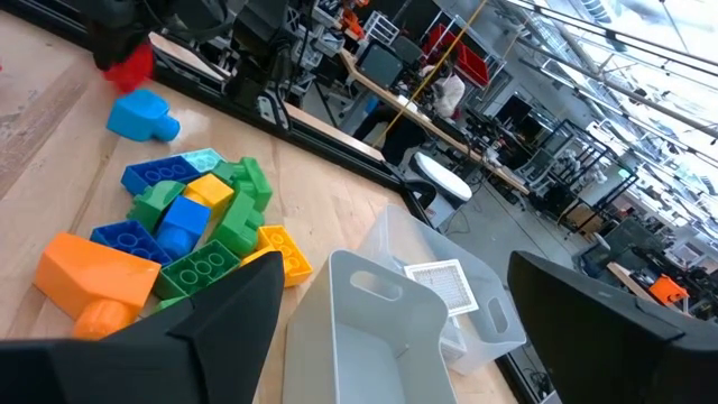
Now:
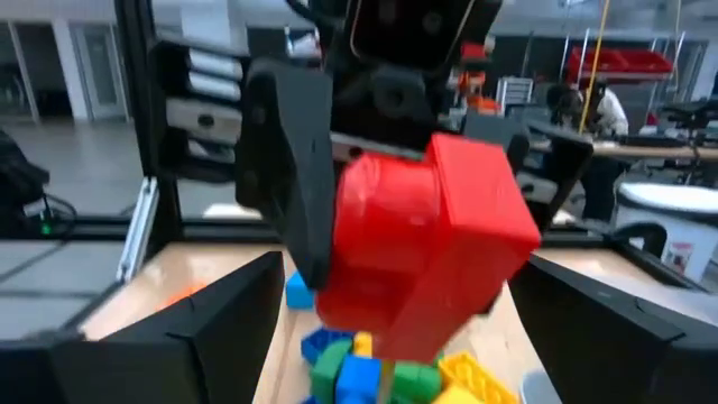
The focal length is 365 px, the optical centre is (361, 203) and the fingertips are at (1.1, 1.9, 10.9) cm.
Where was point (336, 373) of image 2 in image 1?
[165, 207]
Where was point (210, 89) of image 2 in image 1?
out of view
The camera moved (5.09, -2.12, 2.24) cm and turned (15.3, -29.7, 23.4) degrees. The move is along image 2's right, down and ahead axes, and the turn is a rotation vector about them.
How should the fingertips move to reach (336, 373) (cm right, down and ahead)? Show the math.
In image 1: (165, 207)
Lens distortion: small
Corrected for the turn = (165, 207) rotated by (-15.3, 29.7, -23.4) degrees = (398, 337)
Disparity in x = 398 - 336 = 62 px
Pixels from centre = 398 - 361 = 37 px
Depth = (focal length × move right - pixels from centre × move ahead) / disparity = (365 × 5.09 - 37 × 2.24) / 62 = (1857.85 - 82.88) / 62 = 1774.97 / 62 = 28.6 cm
Right of the camera = (x - centre x) × depth / focal length = (336 - 361) × 28.6 / 365 = -2.0 cm
Down from the camera = (y - centre y) × depth / focal length = (373 - 203) × 28.6 / 365 = 13.3 cm
From the fingertips = (right, down, depth) - fingertips = (-2.0, 13.3, 28.6) - (1.1, 1.9, 10.9) = (-3.1, 11.4, 17.7) cm
Between the fingers? no
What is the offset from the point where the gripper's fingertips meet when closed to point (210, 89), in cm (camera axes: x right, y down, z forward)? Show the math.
In image 1: out of view, so can't triangulate
Depth ≈ 14.0 cm
Right of the camera = (x - centre x) × depth / focal length = (210 - 361) × 14.0 / 365 = -5.8 cm
Down from the camera = (y - centre y) × depth / focal length = (89 - 203) × 14.0 / 365 = -4.4 cm
From the fingertips = (right, down, depth) - fingertips = (-5.8, -4.4, 14.0) - (1.1, 1.9, 10.9) = (-6.9, -6.3, 3.1) cm
Between the fingers? no
